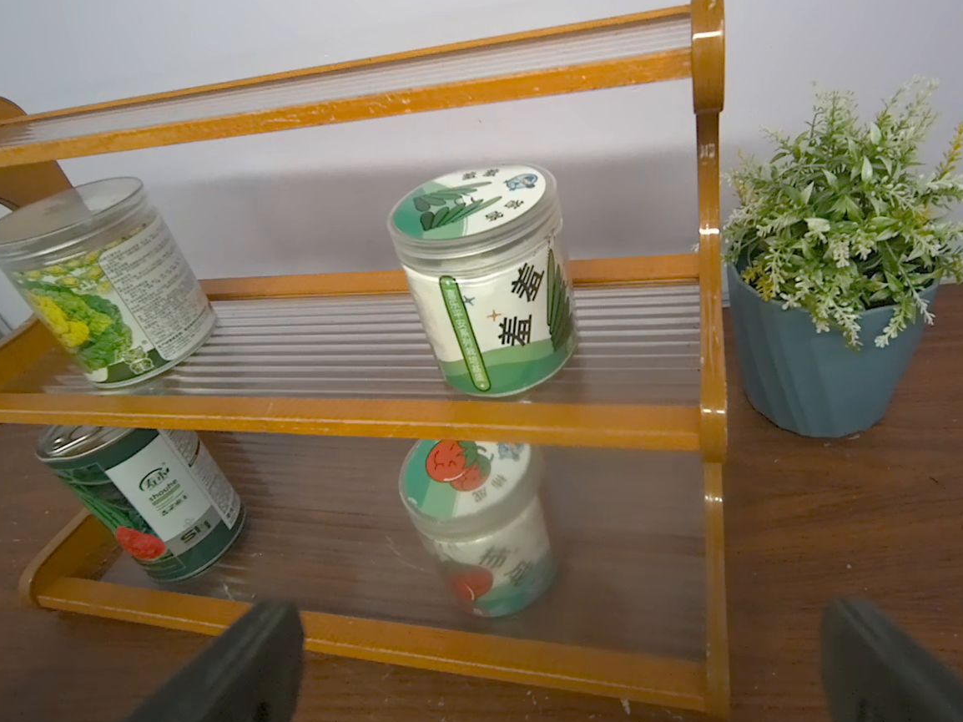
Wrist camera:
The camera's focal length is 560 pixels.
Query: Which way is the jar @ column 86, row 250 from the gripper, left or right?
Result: left
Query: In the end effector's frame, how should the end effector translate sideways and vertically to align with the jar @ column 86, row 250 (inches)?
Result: left: 10 in, down: 1 in
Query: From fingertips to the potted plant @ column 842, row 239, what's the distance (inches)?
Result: around 12 in
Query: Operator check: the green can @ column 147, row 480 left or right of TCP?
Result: left
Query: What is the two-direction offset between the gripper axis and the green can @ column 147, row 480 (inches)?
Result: left: 10 in, down: 6 in
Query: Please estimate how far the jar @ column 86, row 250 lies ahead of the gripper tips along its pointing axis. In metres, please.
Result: around 0.24 m
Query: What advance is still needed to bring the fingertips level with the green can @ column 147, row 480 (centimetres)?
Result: around 22 cm
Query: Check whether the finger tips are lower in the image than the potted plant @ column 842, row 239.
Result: yes
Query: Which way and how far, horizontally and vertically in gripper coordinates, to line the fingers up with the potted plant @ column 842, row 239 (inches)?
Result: right: 7 in, down: 1 in
